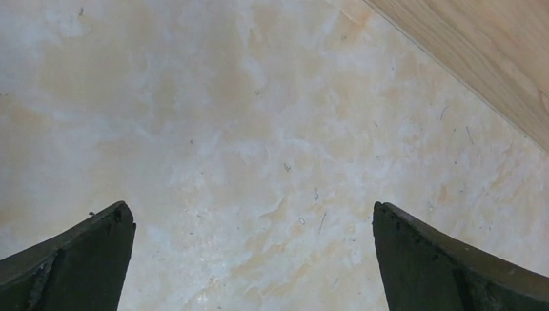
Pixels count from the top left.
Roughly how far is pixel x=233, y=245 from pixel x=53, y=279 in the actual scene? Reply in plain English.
It comes to 0.216 metres.

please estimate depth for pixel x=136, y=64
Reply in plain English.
Depth: 0.254 metres.

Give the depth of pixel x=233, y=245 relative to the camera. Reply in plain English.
0.299 metres.

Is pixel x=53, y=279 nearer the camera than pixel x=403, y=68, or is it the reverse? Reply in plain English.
Pixel x=53, y=279 is nearer.

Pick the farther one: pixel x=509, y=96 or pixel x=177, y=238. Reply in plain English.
Pixel x=509, y=96 is farther.

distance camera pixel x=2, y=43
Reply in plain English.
The camera is 0.212 metres from pixel x=2, y=43.

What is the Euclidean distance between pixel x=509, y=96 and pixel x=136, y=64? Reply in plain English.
~0.389 metres

